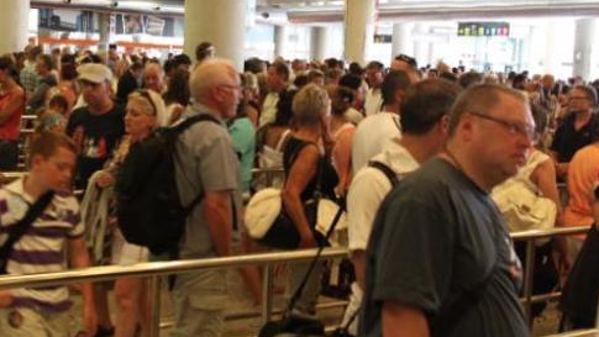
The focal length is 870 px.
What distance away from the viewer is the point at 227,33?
11624 mm

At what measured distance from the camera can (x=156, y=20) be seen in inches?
2161

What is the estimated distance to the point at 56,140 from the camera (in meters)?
3.71

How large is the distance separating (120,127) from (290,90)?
6.48ft

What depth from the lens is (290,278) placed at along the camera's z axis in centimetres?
580

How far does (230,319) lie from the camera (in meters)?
6.14

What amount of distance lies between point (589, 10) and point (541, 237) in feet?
121

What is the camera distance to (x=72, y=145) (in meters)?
3.76

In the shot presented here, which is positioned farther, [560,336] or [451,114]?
[560,336]

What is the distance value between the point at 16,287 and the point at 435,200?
172 cm

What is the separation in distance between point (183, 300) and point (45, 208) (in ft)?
2.82

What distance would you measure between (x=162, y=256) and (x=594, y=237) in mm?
2309

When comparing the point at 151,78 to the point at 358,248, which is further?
the point at 151,78

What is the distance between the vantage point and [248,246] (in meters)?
5.86

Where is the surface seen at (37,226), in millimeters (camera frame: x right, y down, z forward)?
(-1135, 252, 3699)

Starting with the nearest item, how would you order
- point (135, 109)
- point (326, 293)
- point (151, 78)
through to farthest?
point (135, 109)
point (326, 293)
point (151, 78)

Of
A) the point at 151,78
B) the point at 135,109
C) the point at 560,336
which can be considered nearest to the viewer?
the point at 560,336

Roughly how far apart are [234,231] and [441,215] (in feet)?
8.03

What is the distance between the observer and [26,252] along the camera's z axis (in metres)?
3.70

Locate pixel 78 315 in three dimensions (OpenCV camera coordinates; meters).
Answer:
(-1.62, 1.08, 6.27)

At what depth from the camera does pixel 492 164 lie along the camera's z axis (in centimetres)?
233

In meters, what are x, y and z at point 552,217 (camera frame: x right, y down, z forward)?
(1.49, 0.29, 5.27)
